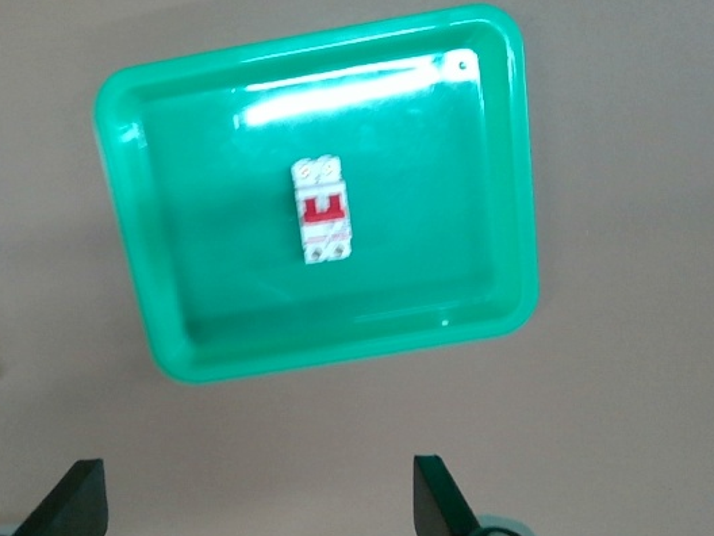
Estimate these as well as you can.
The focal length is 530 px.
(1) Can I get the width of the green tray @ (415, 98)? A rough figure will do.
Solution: Just about 33cm.
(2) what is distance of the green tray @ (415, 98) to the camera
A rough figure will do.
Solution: Around 42cm.
